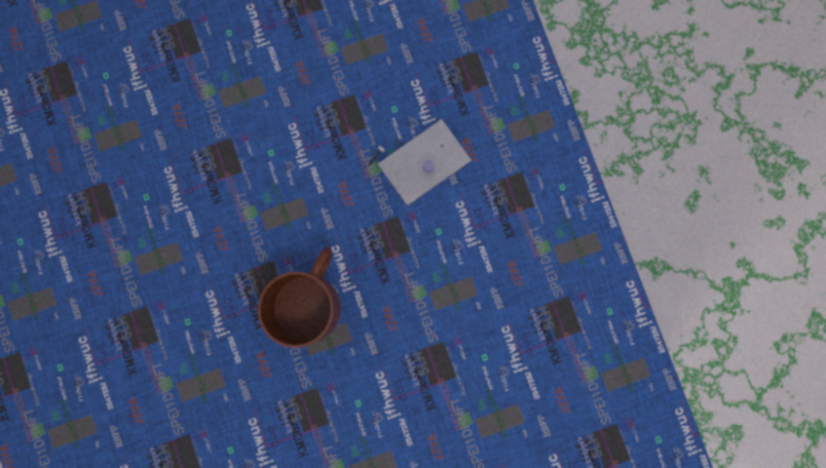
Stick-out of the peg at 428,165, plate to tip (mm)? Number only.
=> 17
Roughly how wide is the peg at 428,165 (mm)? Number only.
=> 13
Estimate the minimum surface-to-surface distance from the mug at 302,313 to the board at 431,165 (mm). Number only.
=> 108
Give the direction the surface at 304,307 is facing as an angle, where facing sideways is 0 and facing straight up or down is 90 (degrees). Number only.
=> 90
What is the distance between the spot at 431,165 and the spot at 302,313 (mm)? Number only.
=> 237
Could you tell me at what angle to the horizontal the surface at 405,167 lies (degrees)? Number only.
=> 0
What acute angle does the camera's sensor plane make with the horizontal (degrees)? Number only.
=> 5
